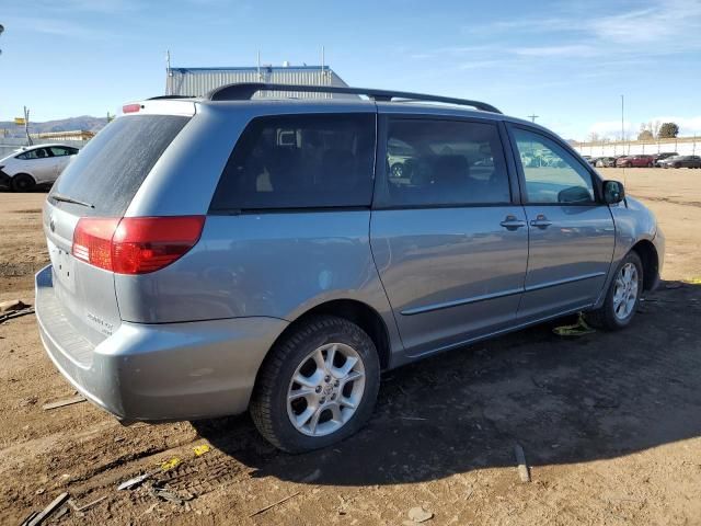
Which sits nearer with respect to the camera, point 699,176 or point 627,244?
point 627,244

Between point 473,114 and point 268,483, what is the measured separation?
8.78 feet

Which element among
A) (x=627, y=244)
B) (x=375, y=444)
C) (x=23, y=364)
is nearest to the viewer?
(x=375, y=444)

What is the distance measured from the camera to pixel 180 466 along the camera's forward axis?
302 centimetres

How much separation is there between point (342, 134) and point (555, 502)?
84.3 inches

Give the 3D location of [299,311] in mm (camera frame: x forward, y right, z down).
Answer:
(2887, -250, 239)

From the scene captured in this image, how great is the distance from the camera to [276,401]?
9.62 feet

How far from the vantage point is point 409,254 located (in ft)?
10.9

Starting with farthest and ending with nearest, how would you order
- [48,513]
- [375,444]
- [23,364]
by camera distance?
[23,364], [375,444], [48,513]

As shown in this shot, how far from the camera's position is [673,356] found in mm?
4586

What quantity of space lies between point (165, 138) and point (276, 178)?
1.82ft

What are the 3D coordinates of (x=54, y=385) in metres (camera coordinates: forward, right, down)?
(3.91, -1.97, 0.81)

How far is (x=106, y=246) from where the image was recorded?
257cm

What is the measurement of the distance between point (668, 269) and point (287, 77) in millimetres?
14679

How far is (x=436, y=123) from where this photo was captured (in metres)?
3.72

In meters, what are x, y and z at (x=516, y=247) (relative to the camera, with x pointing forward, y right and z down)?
(3.98, 1.12, -0.11)

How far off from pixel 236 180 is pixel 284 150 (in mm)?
337

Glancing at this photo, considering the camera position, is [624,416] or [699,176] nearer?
[624,416]

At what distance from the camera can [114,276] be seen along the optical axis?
2.56 m

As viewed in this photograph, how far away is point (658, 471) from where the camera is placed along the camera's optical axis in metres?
3.03

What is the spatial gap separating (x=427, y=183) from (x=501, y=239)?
2.22 feet

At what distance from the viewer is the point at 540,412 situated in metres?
3.66

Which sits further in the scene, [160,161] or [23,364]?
[23,364]
